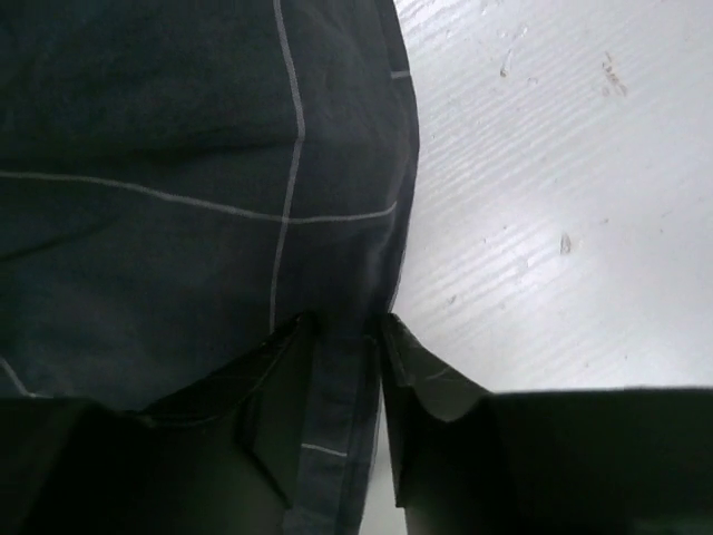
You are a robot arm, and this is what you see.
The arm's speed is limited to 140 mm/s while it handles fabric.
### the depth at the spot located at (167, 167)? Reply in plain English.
131 millimetres or so.

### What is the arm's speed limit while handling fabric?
The speed limit is 140 mm/s.

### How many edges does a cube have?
A cube has 12 edges.

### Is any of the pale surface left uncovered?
Yes, part of the pale surface is uncovered on the right side.

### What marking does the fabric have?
Thin, light crossing lines

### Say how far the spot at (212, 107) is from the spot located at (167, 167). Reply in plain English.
Roughly 23 millimetres in a straight line.

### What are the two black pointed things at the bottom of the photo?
They are the fingers of the gripper.

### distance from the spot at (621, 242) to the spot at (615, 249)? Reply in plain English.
Roughly 3 millimetres in a straight line.

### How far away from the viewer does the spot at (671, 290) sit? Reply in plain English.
154 millimetres from the camera.

